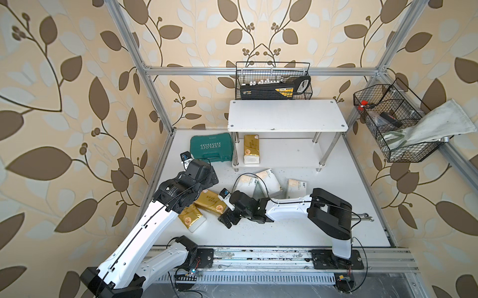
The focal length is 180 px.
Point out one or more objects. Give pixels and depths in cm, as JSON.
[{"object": "white two-tier shelf", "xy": [291, 134], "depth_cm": 123.3}, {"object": "aluminium base rail", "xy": [235, 257], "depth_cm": 76.8}]
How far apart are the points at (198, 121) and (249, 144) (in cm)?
43.4
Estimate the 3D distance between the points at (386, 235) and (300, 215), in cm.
60.2
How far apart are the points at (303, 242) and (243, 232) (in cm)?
26.7
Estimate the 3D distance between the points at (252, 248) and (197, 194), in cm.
41.5
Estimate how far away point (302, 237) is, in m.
0.817
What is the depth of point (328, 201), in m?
0.499
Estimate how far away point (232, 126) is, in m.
0.767
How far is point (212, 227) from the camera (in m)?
0.844
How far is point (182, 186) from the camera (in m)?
0.498
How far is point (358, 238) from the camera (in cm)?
73.3
